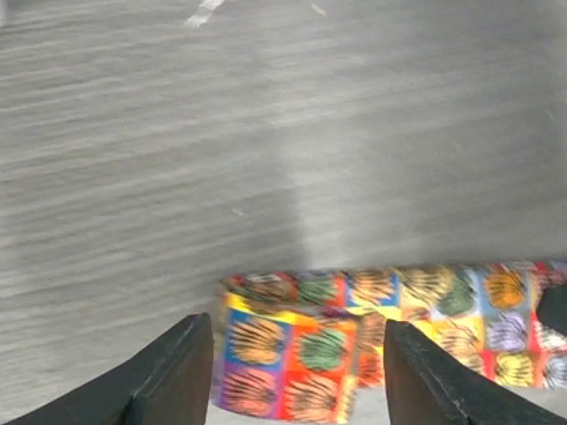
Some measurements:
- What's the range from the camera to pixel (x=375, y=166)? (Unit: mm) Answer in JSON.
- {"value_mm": 240}
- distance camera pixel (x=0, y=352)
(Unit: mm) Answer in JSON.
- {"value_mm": 219}
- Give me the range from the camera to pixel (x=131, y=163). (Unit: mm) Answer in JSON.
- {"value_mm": 226}
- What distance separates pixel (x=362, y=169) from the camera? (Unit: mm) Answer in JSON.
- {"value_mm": 239}
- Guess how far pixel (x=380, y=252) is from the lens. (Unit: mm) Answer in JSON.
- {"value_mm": 240}
